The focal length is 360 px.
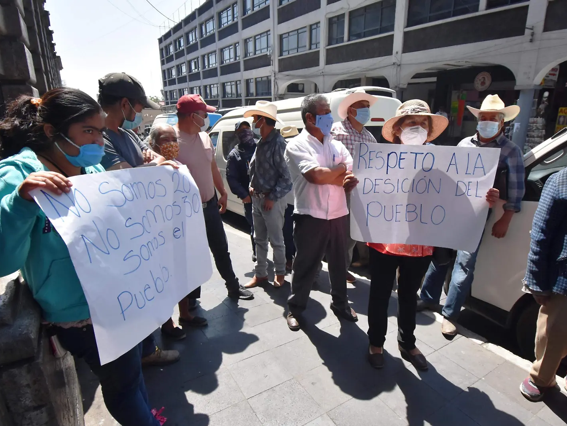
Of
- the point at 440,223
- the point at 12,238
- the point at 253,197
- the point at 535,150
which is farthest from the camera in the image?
the point at 253,197

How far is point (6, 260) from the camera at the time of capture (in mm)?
1338

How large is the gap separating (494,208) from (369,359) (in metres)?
1.59

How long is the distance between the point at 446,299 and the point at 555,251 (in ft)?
4.32

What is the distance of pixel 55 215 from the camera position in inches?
53.5

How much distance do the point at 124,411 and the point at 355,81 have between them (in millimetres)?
21755

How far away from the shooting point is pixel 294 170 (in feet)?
9.62

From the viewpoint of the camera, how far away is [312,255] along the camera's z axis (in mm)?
3068

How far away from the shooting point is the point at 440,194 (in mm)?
2407

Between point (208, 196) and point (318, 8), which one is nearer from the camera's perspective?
point (208, 196)

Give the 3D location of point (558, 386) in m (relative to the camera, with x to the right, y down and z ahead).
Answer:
(1.94, 1.22, 2.42)

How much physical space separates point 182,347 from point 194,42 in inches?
1918

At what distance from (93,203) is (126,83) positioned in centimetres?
138

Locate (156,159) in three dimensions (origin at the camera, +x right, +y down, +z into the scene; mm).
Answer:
(-872, -370, 2540)

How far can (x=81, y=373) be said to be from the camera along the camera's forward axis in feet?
9.09

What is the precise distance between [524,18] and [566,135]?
12.1 m

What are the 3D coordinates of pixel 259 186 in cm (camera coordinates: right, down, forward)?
(-26, -28, 390)

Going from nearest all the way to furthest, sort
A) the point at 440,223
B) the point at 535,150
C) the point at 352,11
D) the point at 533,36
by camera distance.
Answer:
the point at 440,223, the point at 535,150, the point at 533,36, the point at 352,11

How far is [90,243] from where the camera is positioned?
148 cm

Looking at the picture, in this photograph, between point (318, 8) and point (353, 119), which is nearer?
point (353, 119)

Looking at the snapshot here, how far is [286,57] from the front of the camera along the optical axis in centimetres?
2517

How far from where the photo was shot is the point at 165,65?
61.6 m

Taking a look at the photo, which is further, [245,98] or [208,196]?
[245,98]
